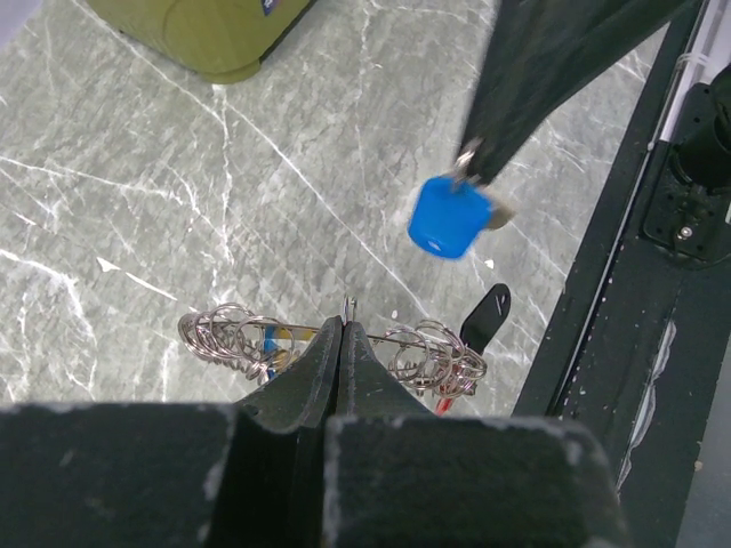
The distance between the lens and the point at 289,236 is 0.45 metres.
Of the two, the point at 368,291 and the point at 556,103, the one nearest the camera is the point at 556,103.
Depth comparison of the point at 600,148 and the point at 588,357: the farther is the point at 600,148.
A straight line from the point at 46,201 to the point at 289,236 would be 0.27 metres long.
